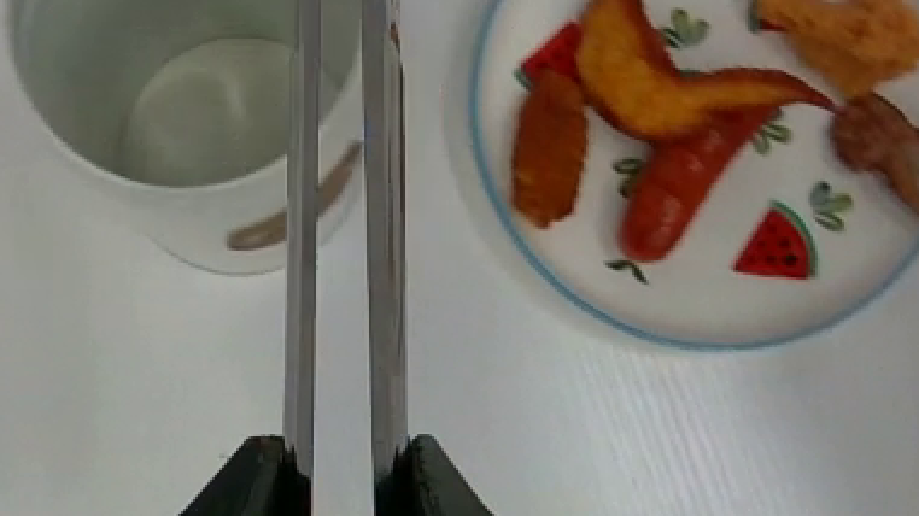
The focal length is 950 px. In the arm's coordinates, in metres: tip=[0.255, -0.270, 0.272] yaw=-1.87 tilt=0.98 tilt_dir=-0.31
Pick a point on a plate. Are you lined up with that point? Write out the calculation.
Plate: pixel (650, 292)
Spot straight below the gripper: (338, 451)
Gap right in the picture ≈ 0.132 m
Gap up in the picture ≈ 0.066 m
Picture right, in the arm's axes = (cos(yaw), sin(yaw)) = (cos(-1.87), sin(-1.87)) = (-0.295, -0.956)
Picture up, in the arm's axes = (-sin(yaw), cos(yaw)) = (0.956, -0.295)
Move = gap right × picture right + gap up × picture up = 0.132 × (-0.295, -0.956) + 0.066 × (0.956, -0.295) = (0.024, -0.146) m
Goal = tip + move = (0.255, -0.270) + (0.024, -0.146) = (0.279, -0.416) m
Length of the move = √(0.024² + (-0.146)²) = 0.148 m
Lined up (within 0.02 m)? 0.148 ≥ 0.02, so no
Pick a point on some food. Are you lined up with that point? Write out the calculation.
Food: pixel (686, 182)
Spot straight below the gripper: (338, 451)
Gap right in the picture ≈ 0.140 m
Gap up in the picture ≈ 0.107 m
Picture right, in the arm's axes = (cos(yaw), sin(yaw)) = (cos(-1.87), sin(-1.87)) = (-0.295, -0.956)
Picture up, in the arm's axes = (-sin(yaw), cos(yaw)) = (0.956, -0.295)
Move = gap right × picture right + gap up × picture up = 0.140 × (-0.295, -0.956) + 0.107 × (0.956, -0.295) = (0.061, -0.165) m
Goal = tip + move = (0.255, -0.270) + (0.061, -0.165) = (0.316, -0.435) m
Length of the move = √(0.061² + (-0.165)²) = 0.176 m
Lined up (within 0.02 m)? 0.176 ≥ 0.02, so no
